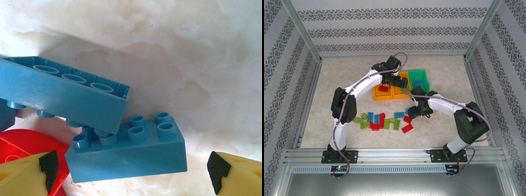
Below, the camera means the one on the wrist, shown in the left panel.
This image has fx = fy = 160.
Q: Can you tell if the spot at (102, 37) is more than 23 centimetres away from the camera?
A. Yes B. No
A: B. No
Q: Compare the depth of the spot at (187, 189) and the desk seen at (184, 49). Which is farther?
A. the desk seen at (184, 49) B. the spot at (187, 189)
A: B. the spot at (187, 189)
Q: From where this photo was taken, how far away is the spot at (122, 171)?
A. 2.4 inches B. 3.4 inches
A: B. 3.4 inches
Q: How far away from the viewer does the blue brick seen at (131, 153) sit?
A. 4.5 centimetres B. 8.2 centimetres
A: B. 8.2 centimetres
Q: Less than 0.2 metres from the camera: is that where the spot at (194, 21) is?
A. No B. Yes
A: B. Yes
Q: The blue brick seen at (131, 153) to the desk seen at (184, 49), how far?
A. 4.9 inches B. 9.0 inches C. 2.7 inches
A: C. 2.7 inches
